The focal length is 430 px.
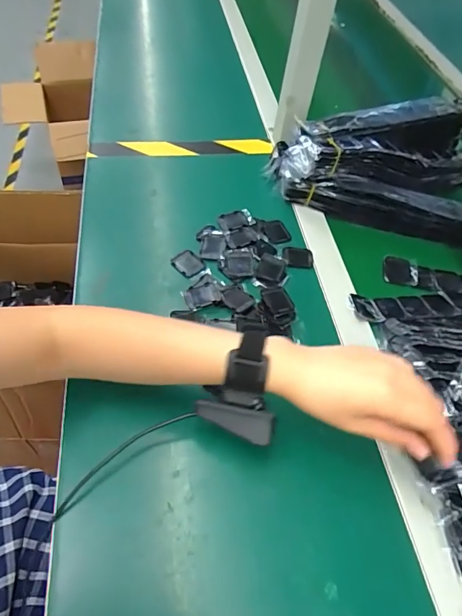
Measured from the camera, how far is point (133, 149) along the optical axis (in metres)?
0.686

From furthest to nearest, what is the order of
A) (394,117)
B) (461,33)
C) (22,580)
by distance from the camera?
(461,33) > (394,117) > (22,580)

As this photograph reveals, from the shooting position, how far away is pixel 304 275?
550 millimetres

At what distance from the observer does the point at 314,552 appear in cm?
37.2

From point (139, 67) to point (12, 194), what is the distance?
0.508 metres

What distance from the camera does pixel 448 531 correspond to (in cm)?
37.6

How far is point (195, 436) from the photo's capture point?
403 millimetres

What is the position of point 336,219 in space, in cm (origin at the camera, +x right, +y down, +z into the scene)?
(15.4, -13.0, 63.0)

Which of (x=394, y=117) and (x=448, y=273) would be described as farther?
(x=394, y=117)

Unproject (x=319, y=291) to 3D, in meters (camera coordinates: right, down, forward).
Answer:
(0.109, -0.021, 0.534)

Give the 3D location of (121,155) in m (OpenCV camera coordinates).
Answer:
(-0.173, -0.241, 0.668)

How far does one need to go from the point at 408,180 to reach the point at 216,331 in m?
0.460

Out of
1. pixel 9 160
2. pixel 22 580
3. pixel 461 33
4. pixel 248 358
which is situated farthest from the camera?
pixel 9 160

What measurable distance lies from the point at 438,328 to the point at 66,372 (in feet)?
1.233

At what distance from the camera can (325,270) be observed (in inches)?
21.52

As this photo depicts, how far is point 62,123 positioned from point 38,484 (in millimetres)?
1375

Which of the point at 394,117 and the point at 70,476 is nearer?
the point at 70,476

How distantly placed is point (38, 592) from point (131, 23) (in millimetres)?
1052

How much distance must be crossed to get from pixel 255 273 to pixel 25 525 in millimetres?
393

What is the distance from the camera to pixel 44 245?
85.7cm

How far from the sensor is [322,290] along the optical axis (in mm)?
535

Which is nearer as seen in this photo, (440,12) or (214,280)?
(214,280)

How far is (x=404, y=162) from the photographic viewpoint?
25.24 inches
